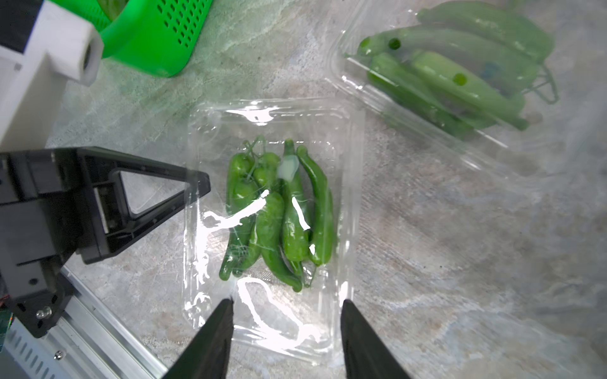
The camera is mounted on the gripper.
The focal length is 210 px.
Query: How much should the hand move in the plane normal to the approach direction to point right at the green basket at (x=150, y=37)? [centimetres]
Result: 12.4 cm to the left / 11.6 cm up.
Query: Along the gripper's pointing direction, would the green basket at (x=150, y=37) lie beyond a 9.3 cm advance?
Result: Yes.
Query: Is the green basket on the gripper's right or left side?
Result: Left.
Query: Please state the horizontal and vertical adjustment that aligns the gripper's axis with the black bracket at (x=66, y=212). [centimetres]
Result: 12.2 cm to the left / 2.6 cm up.
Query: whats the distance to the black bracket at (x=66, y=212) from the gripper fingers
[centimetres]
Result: 12.9 cm.
